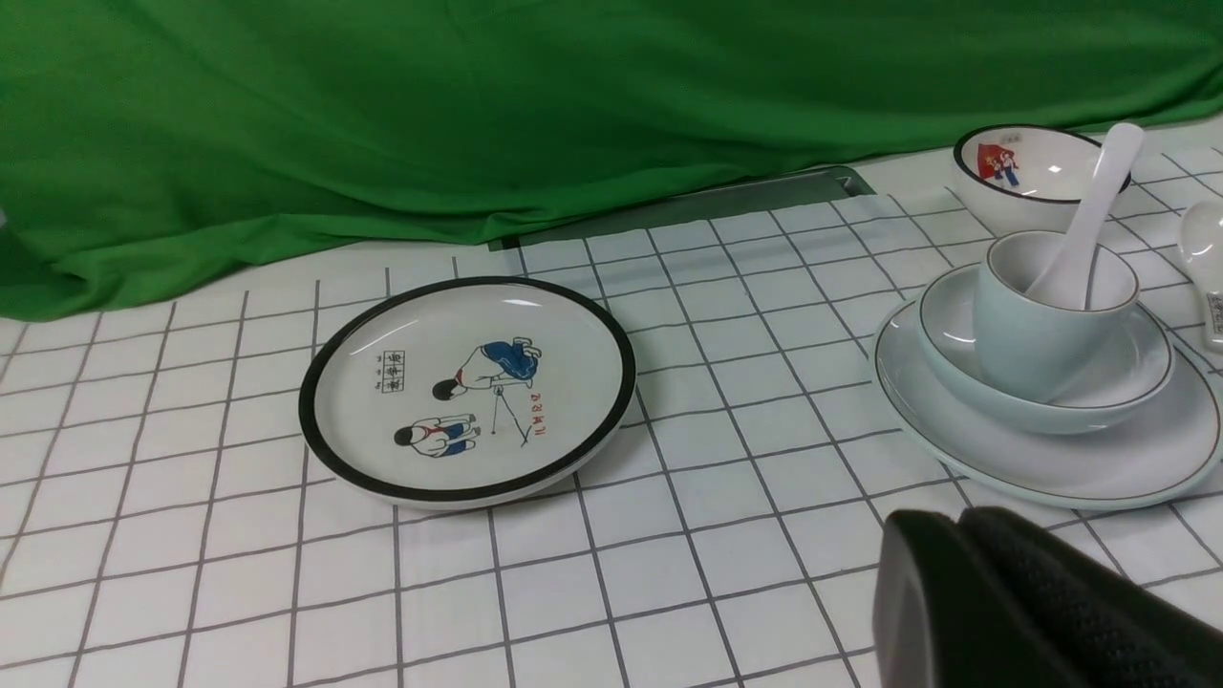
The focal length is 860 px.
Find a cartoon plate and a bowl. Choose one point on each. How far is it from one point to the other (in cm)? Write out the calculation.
Cartoon plate: pixel (469, 383), depth ≈ 50.7 cm
Bowl: pixel (1025, 163), depth ≈ 64.6 cm
Difference in the image plane ≈ 42.2 cm
Depth difference = 64.6 - 50.7 = 13.9 cm
Total distance = √(difference in the image plane² + depth difference²) = √(42.2² + 13.9²) = 44.4 cm
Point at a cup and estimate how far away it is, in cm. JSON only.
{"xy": [1038, 337], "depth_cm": 43.6}
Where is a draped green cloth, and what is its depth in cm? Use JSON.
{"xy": [240, 132], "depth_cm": 58.5}
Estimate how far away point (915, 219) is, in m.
0.631
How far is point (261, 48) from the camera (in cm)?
55.6
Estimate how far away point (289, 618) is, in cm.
39.9
